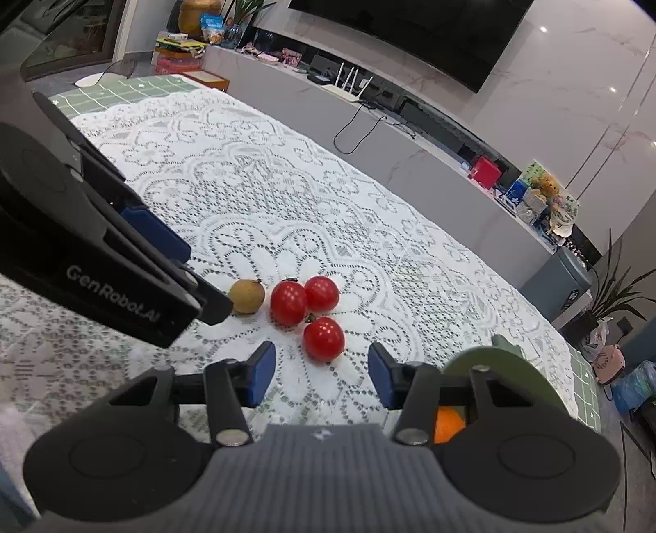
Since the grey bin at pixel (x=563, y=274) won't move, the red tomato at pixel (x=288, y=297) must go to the right in the image to meet it.
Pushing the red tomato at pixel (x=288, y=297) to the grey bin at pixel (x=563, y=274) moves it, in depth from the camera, farther
